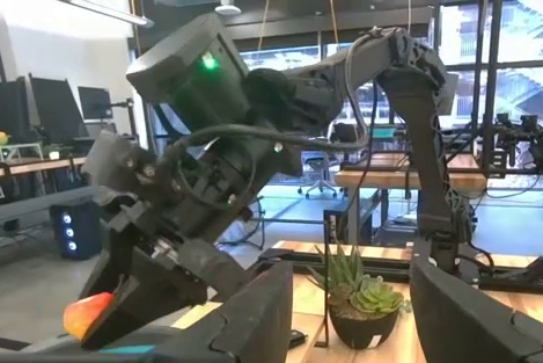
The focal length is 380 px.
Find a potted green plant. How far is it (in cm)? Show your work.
Location: (364, 302)
Opposite edges: (328, 271), (388, 335)
Apparent span = √((388 − 328)² + (335 − 271)²) = 88 px
Real span ≈ 11.9 cm
Depth = focal length × real span ÷ apparent span = 380 × 11.9 ÷ 88 = 51.4 cm
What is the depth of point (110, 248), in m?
0.274
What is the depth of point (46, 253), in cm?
330.7
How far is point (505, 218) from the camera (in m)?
3.662
